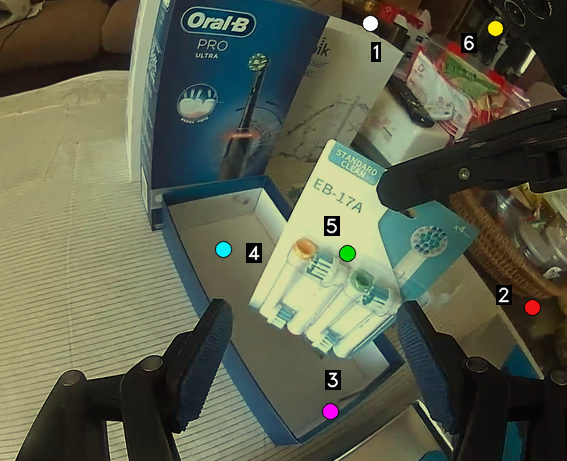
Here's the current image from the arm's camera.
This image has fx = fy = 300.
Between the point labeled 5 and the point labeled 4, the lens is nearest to the point labeled 5.
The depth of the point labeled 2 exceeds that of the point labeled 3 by 169 millimeters.
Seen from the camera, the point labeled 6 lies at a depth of 1950 millimeters.
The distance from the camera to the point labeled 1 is 1319 millimeters.
